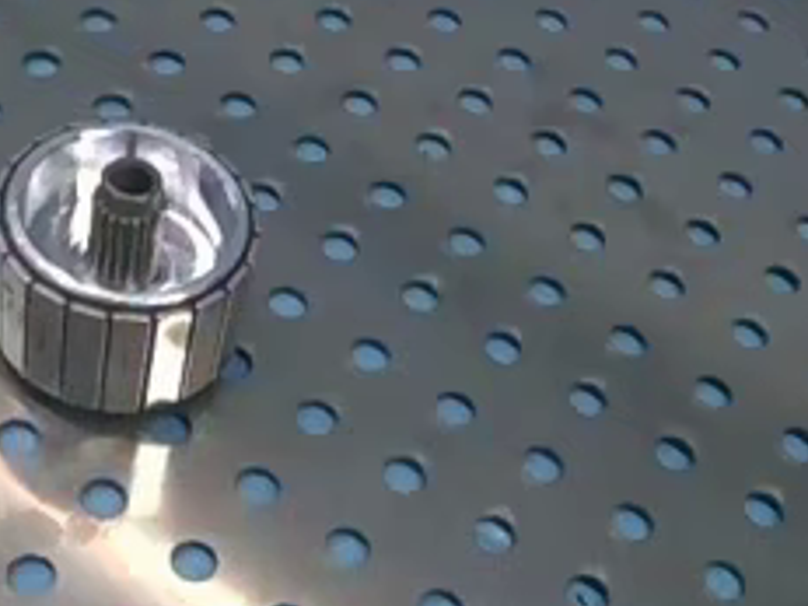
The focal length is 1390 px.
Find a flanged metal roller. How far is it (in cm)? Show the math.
Pixel: (120, 222)
Edges: (104, 410), (136, 128)
Span in the image = √((136 − 104)² + (410 − 128)²) = 284 px
Real span ≈ 4.2 cm
Distance from the camera = focal length × real span ÷ span in the image = 1390 × 4.2 ÷ 284 = 20.6 cm
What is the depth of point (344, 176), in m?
0.24
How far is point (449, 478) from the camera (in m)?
0.21
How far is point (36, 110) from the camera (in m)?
0.24
